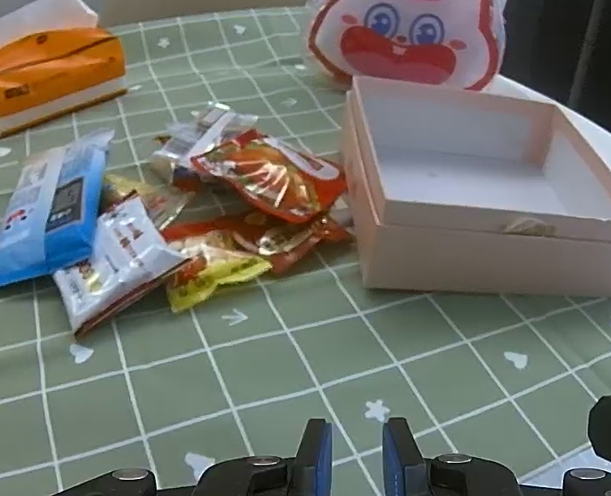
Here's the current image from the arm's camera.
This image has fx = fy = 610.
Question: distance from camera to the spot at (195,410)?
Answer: The depth is 31.8 cm.

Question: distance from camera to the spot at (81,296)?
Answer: The depth is 36.3 cm.

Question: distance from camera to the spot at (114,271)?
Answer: The depth is 37.0 cm.

